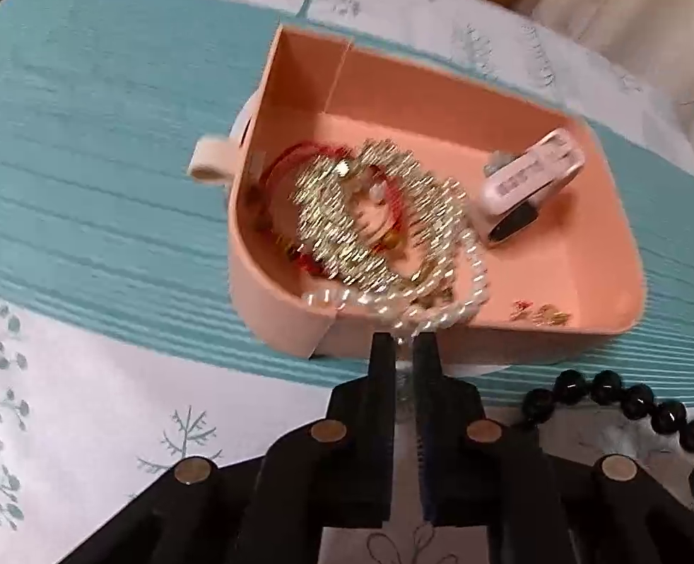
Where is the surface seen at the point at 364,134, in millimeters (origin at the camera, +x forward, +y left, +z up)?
(214, -8, 75)

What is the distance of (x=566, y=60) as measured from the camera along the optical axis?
32.7 centimetres

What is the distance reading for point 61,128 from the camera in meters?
0.17

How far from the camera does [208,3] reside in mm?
234

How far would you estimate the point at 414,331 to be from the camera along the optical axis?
0.13m

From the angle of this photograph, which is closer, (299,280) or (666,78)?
(299,280)

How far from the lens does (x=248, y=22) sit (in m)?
0.23

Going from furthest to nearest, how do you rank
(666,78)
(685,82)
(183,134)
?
(666,78) → (685,82) → (183,134)

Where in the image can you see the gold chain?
(368,218)

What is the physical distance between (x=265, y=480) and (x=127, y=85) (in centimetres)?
20.8

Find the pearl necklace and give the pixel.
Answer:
(397, 302)

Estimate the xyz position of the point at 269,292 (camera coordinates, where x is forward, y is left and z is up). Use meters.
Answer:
(0.118, 0.021, -0.003)

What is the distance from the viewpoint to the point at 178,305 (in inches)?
6.16

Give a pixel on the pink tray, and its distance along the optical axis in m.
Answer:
[600, 229], 0.191 m

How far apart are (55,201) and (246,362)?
110 mm

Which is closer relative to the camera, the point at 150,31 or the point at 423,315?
the point at 423,315

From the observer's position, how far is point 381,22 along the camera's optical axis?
269 millimetres

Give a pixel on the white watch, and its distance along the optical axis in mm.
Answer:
(531, 181), 162 mm

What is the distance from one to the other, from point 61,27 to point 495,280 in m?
0.30

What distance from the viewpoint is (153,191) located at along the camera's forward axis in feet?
0.56

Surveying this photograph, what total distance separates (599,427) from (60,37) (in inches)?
14.62
